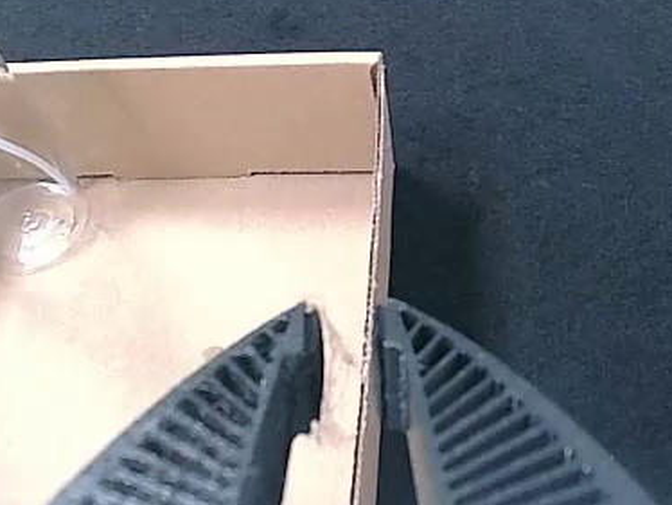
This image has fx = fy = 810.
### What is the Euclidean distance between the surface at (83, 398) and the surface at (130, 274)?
0.044m

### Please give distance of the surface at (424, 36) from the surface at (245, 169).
0.085m

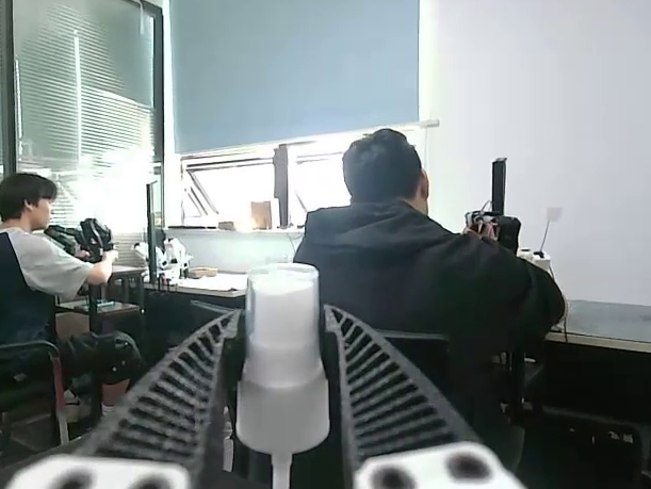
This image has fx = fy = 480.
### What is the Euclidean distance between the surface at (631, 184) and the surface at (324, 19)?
1.394m

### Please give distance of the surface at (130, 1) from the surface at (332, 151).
1.455m

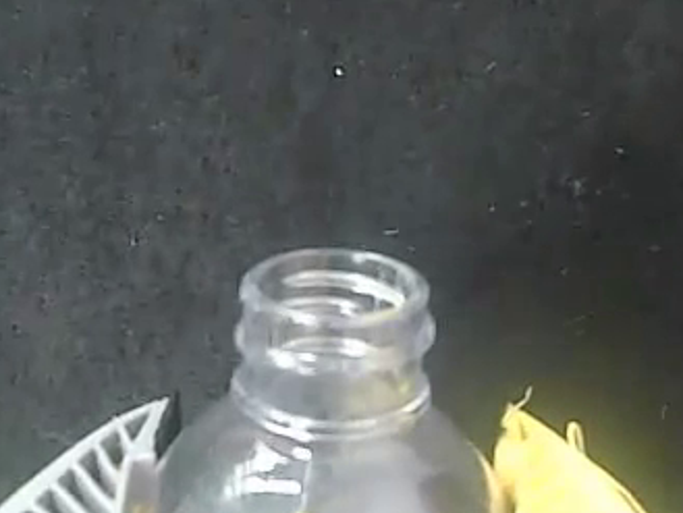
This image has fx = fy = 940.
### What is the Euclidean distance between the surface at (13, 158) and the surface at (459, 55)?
0.083m

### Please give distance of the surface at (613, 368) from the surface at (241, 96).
0.078m

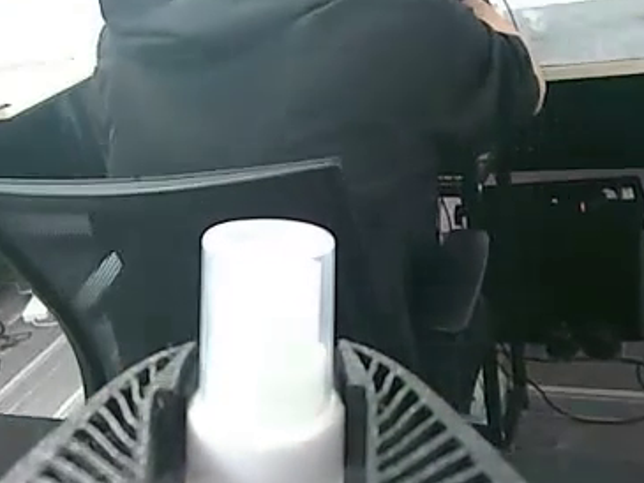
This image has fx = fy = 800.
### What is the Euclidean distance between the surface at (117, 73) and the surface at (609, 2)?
1.163m

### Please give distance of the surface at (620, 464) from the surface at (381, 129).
0.377m

